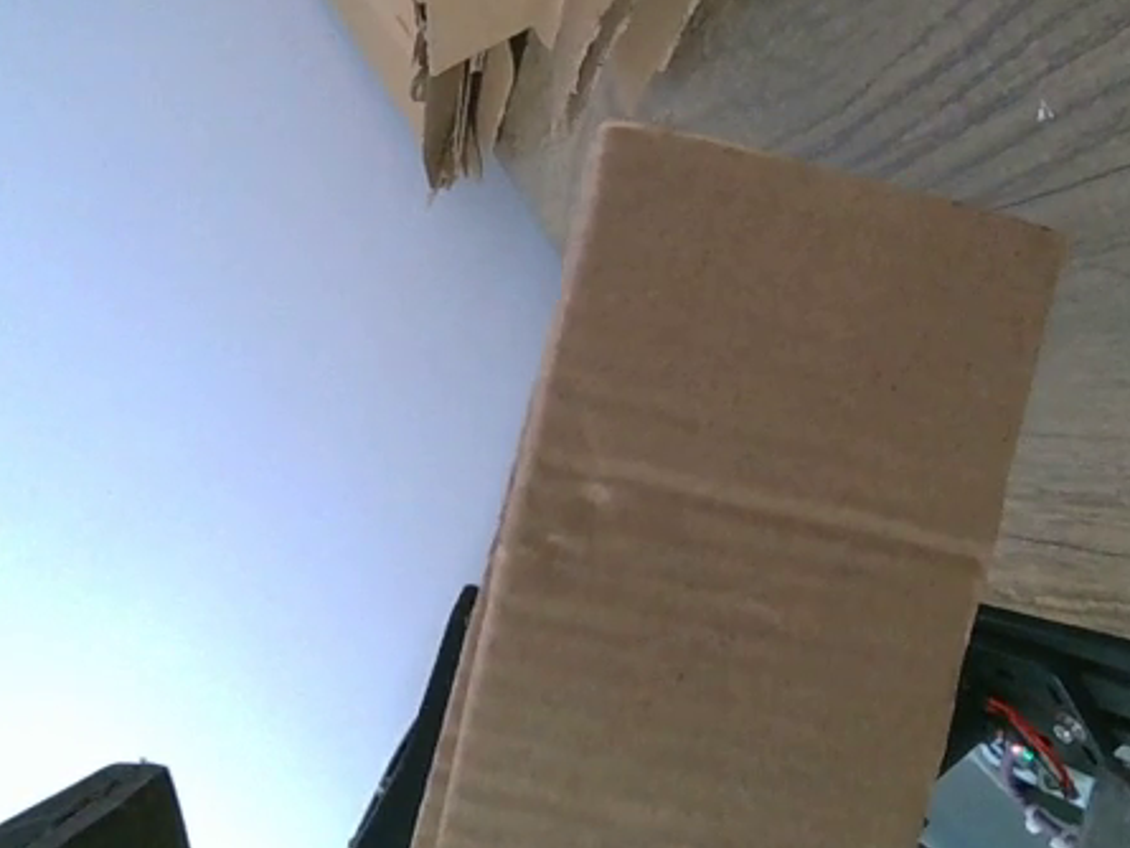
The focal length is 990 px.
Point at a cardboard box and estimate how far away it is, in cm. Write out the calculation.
Location: (699, 714)
Endpoints: (498, 536), (958, 656)
Size in pixels = sqrt((958 - 498)**2 + (656 - 536)**2) = 475 px
True size ~ 5.0 cm
Distance = focal length * true size / size in pixels = 990 * 5.0 / 475 = 10.4 cm
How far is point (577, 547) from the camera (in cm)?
10.2
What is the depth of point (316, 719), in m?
0.740
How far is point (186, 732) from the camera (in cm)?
71.5
